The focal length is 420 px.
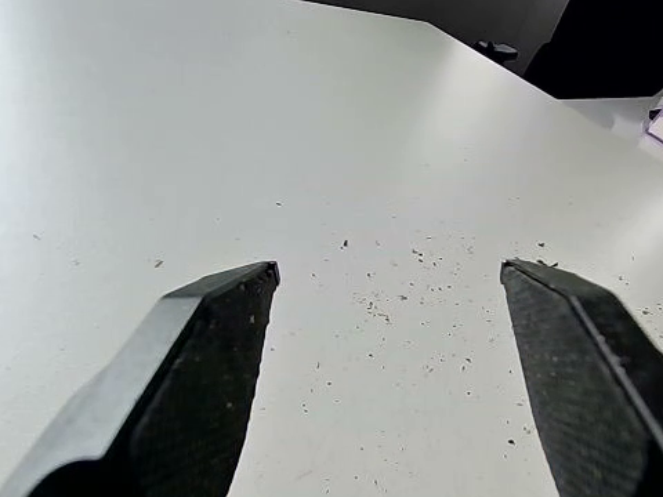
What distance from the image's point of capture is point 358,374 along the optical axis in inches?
6.10

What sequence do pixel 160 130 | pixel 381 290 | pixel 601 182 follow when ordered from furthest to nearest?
1. pixel 601 182
2. pixel 160 130
3. pixel 381 290

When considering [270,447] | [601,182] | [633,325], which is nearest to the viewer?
[633,325]

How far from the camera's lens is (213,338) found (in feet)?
0.238

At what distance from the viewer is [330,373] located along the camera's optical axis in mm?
153

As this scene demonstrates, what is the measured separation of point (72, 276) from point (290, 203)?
10.1 centimetres

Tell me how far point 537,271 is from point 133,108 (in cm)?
24.4

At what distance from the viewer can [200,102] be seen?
0.914ft

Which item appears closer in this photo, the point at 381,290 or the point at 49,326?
the point at 49,326

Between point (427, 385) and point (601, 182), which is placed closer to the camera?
point (427, 385)

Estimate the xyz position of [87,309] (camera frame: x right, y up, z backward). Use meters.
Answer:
(-0.080, -0.020, -0.150)

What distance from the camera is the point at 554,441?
7.1cm

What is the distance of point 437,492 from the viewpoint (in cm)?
13.0

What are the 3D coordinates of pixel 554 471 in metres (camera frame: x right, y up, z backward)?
(0.041, -0.041, -0.073)

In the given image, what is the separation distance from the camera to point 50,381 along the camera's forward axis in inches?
5.12

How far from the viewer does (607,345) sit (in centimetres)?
5.7

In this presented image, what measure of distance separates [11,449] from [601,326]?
138mm

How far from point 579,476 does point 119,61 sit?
327mm

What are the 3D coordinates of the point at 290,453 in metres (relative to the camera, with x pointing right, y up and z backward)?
(-0.012, -0.062, -0.129)

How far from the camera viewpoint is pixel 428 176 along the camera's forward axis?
0.288m

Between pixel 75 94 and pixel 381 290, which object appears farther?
pixel 75 94

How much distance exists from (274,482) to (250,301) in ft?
0.208
